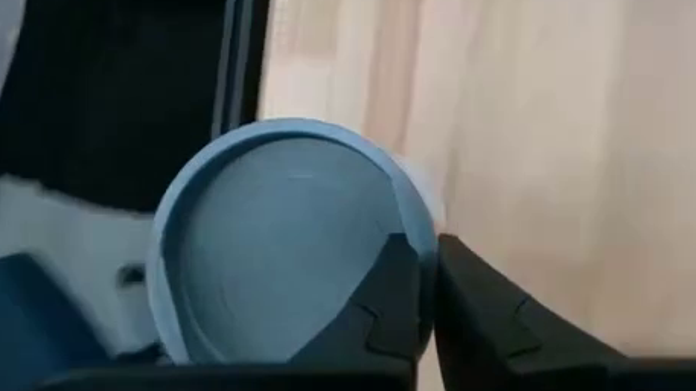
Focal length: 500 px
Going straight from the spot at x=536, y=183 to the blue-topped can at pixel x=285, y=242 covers 15.6 centimeters.
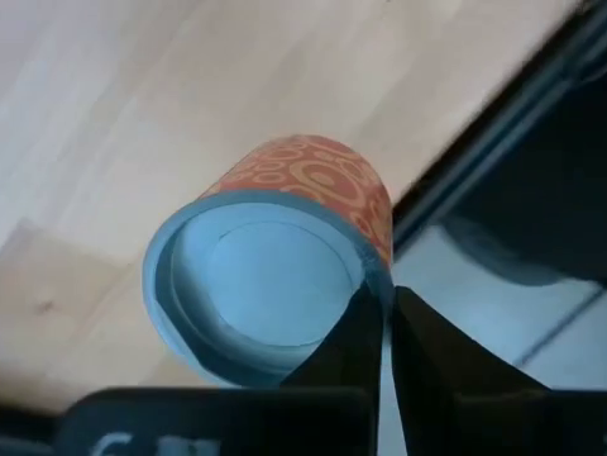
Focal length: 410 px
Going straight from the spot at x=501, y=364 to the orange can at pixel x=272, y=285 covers 6.7 centimeters.
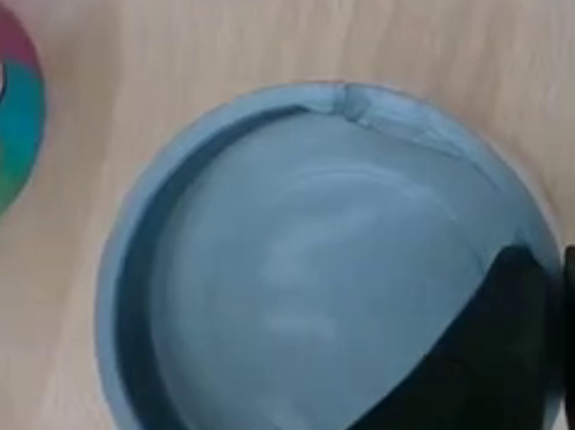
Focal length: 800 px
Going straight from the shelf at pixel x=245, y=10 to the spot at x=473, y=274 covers 8.9 centimeters.
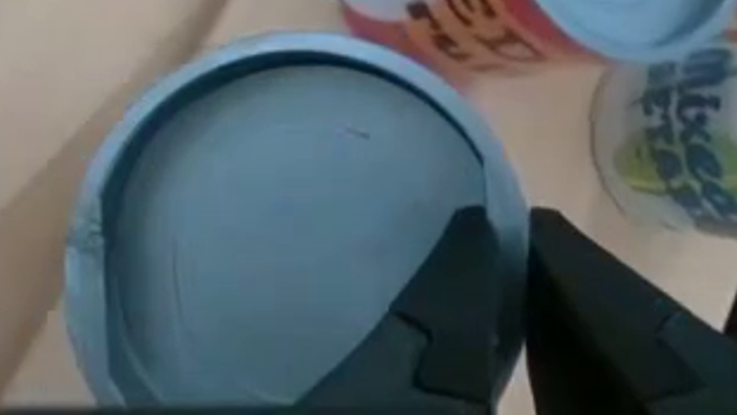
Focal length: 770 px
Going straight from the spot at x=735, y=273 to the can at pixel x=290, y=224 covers 20.7 centimeters.
